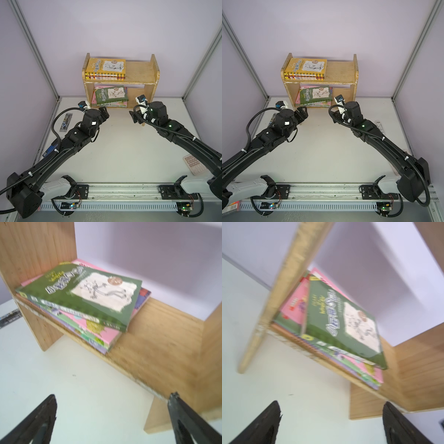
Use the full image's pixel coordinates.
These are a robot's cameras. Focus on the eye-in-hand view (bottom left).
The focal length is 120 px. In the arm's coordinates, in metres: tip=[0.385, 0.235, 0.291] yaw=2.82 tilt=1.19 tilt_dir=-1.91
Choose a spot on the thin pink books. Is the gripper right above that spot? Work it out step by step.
Thin pink books: pixel (104, 335)
Spot straight below the gripper: (104, 435)
Offset right in the picture: about -0.010 m
Offset up in the picture: about 0.097 m
Picture right, in the arm's axes = (cos(yaw), sin(yaw)) = (cos(2.82), sin(2.82)) = (-0.949, 0.316)
Picture up, in the arm's axes = (-sin(yaw), cos(yaw)) = (-0.316, -0.949)
Move = offset right * picture right + offset up * picture up = -0.010 * (-0.949, 0.316) + 0.097 * (-0.316, -0.949) = (-0.021, -0.095) m
New position = tip + move = (0.385, 0.235) + (-0.021, -0.095) = (0.364, 0.140) m
Length of the move = sqrt((-0.021)^2 + (-0.095)^2) = 0.097 m
Lined up (within 0.02 m)? 0.097 >= 0.02, so no
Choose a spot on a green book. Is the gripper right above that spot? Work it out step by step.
Green book: pixel (59, 299)
Spot straight below the gripper: (104, 435)
Offset right in the picture: about -0.094 m
Offset up in the picture: about 0.163 m
Picture right, in the arm's axes = (cos(yaw), sin(yaw)) = (cos(2.82), sin(2.82)) = (-0.949, 0.316)
Picture up, in the arm's axes = (-sin(yaw), cos(yaw)) = (-0.316, -0.949)
Move = offset right * picture right + offset up * picture up = -0.094 * (-0.949, 0.316) + 0.163 * (-0.316, -0.949) = (0.038, -0.184) m
New position = tip + move = (0.385, 0.235) + (0.038, -0.184) = (0.423, 0.051) m
Length of the move = sqrt(0.038^2 + (-0.184)^2) = 0.188 m
Lined up (within 0.02 m)? 0.188 >= 0.02, so no
